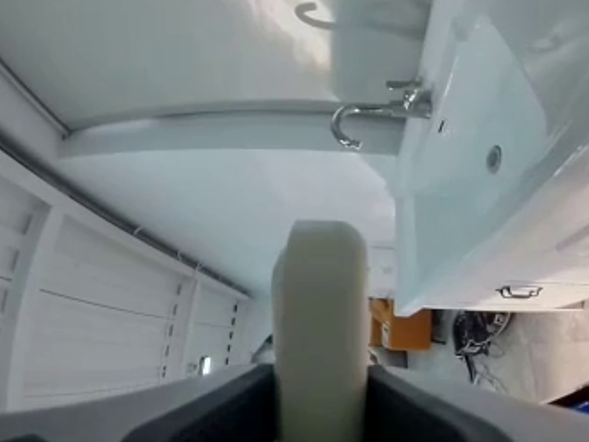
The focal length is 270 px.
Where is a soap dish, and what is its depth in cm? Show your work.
Position in the image: (322, 317)
Endpoints: (273, 362), (369, 362)
Size in pixels = 369 - 273 = 96 px
Real size ≈ 3.5 cm
Distance = focal length * real size / size in pixels = 270 * 3.5 / 96 = 9.8 cm
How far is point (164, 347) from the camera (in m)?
2.678
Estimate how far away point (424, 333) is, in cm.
230.5
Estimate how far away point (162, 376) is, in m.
2.615
